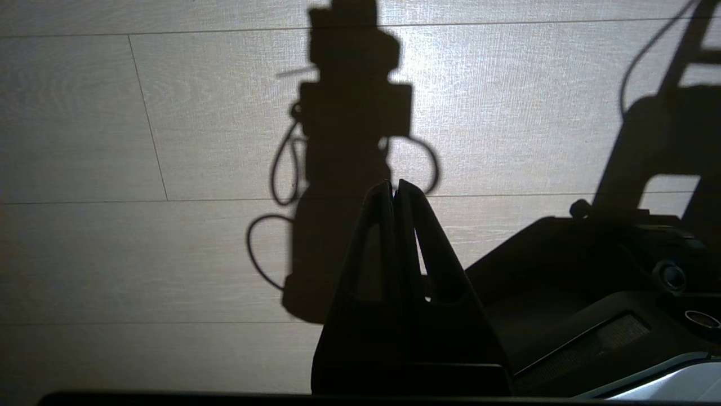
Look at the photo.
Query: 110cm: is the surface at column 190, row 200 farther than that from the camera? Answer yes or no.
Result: no
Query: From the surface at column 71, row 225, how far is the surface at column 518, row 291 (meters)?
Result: 0.624m
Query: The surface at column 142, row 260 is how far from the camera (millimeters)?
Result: 513mm
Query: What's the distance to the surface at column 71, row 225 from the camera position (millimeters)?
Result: 497mm
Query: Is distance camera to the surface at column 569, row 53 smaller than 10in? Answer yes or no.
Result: no
